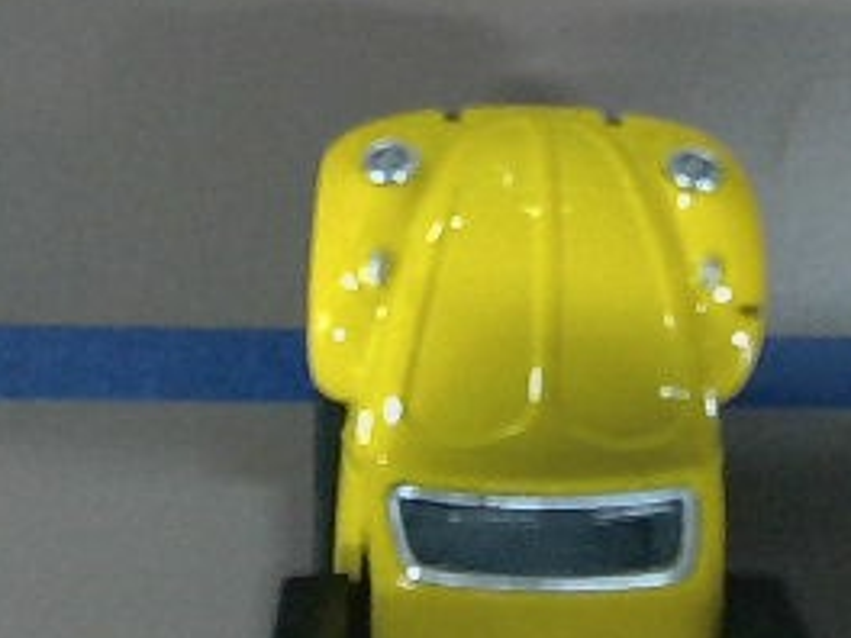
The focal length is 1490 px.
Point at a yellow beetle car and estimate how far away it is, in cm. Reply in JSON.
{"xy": [533, 278], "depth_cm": 14.8}
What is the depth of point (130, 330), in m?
0.203
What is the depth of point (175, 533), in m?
0.205
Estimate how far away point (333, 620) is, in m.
0.145
